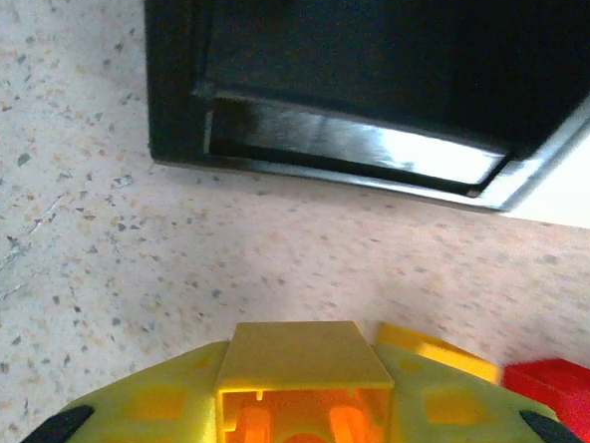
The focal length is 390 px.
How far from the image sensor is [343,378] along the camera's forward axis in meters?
0.07

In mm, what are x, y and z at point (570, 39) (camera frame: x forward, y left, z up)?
(106, -76, 50)

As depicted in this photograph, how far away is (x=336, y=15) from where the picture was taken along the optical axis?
0.15 meters

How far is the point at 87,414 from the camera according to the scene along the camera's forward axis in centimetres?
6.1

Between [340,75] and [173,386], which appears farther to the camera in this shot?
[340,75]

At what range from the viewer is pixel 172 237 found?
13.8cm

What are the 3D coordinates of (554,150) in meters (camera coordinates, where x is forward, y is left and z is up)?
(0.115, -0.078, 0.021)

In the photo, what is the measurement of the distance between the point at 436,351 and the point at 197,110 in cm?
10.4

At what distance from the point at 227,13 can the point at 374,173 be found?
79mm

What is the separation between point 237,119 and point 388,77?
7.9 centimetres

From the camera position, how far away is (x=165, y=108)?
0.321ft

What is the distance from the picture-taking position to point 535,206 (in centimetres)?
13.3

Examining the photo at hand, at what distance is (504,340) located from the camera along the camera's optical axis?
0.555 feet

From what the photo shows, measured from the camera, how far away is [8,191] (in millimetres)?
126

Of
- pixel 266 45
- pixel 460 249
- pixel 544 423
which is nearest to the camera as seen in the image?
pixel 544 423

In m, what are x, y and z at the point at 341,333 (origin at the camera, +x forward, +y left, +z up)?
(0.095, -0.011, -0.027)

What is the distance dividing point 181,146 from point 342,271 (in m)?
0.08

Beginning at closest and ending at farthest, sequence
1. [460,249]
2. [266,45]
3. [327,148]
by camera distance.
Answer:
[327,148]
[266,45]
[460,249]

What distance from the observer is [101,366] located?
131 mm

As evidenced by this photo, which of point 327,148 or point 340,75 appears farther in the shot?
point 340,75

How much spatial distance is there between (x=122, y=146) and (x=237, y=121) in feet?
0.17

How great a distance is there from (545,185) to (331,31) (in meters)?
0.10

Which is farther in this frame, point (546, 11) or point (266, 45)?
point (266, 45)
